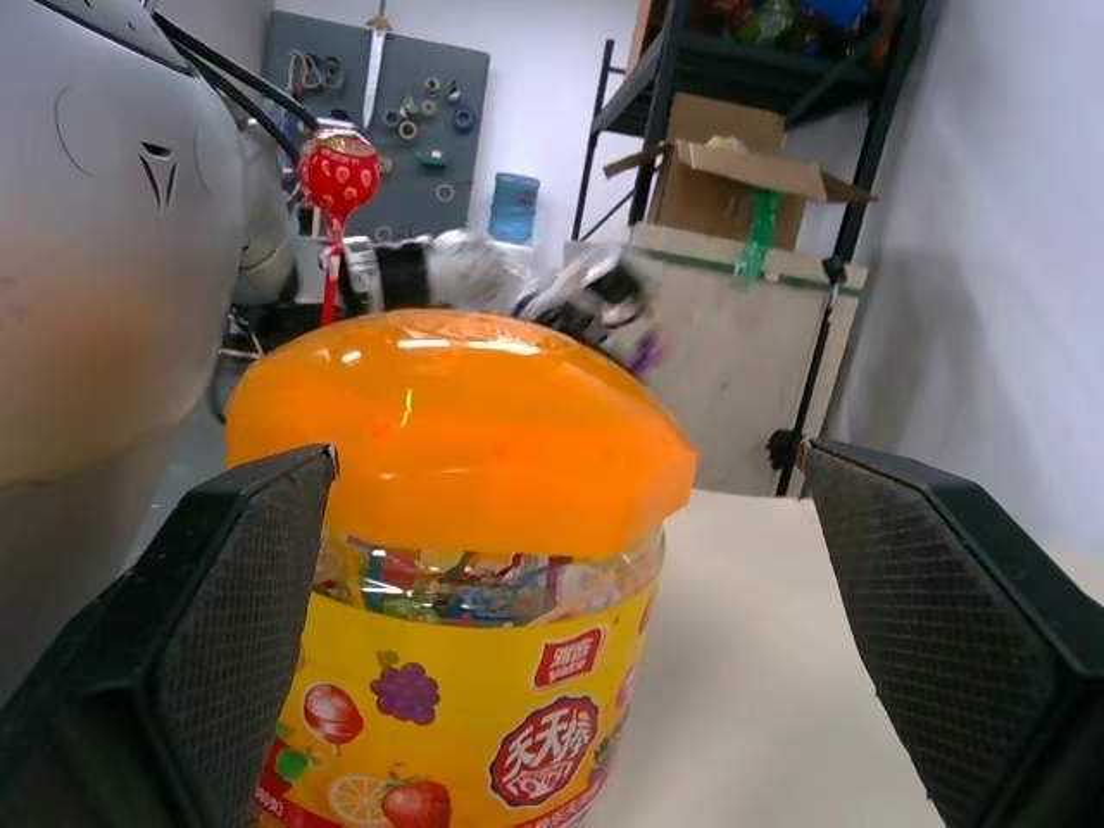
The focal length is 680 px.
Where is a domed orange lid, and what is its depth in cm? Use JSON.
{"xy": [489, 435], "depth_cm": 16.3}
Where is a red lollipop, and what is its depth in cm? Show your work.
Pixel: (332, 715)
Endpoints: (308, 690), (354, 736)
Apparent span = sqrt((354 - 308)^2 + (736 - 690)^2) = 65 px
Real span ≈ 1.7 cm
Distance from the camera = focal length * real span / apparent span = 680 * 1.7 / 65 = 17.8 cm
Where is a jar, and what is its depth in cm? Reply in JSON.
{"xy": [511, 478], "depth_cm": 15.9}
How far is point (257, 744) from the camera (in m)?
0.07
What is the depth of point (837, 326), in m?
1.20
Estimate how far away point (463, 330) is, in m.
0.21
